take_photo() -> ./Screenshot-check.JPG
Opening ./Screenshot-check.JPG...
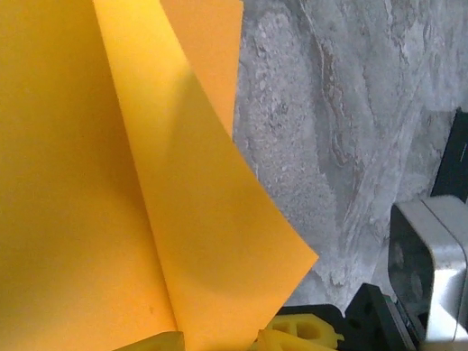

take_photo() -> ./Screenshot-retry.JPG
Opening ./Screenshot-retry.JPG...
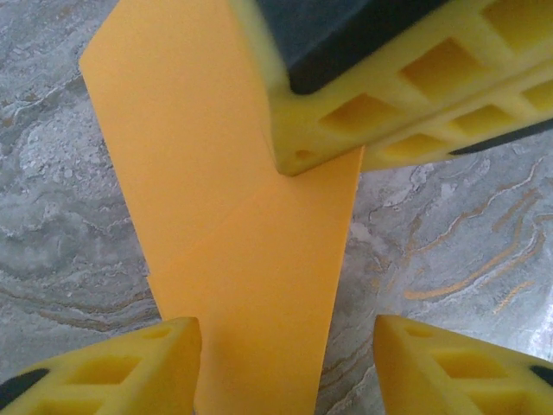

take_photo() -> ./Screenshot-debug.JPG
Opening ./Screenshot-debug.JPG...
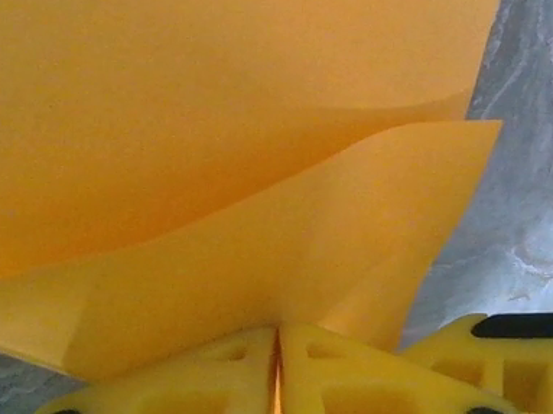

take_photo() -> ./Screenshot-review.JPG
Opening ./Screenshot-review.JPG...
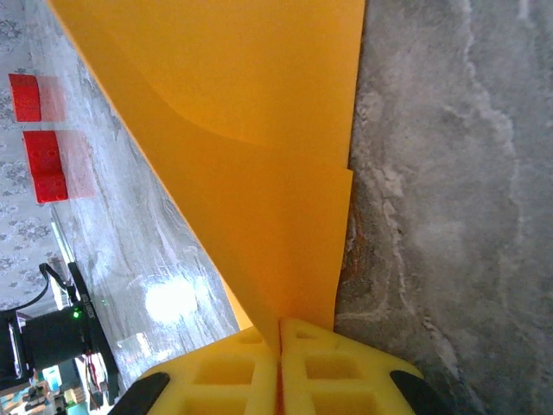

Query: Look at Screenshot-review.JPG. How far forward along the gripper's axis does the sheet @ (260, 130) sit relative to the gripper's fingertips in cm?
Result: 1.1 cm.
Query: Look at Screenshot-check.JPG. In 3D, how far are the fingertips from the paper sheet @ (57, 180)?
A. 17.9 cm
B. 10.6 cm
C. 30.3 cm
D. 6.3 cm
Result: D
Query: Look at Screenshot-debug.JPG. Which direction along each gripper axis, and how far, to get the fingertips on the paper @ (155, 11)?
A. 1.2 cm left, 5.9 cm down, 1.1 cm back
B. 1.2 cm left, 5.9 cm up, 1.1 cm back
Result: B
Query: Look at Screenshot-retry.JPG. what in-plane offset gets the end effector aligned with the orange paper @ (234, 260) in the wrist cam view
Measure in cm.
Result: 1.5 cm left, 1.5 cm up.
